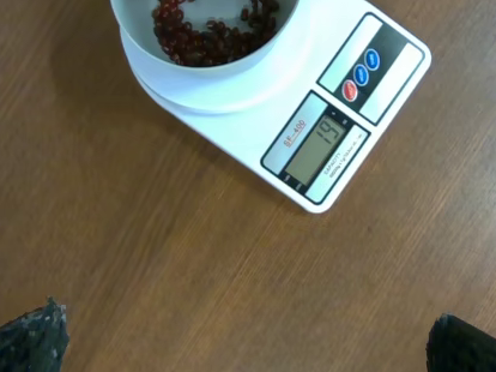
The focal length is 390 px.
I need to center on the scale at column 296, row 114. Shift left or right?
It's right for the scale at column 296, row 114.
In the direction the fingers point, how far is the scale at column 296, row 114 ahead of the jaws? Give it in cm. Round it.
21 cm in the pointing direction.
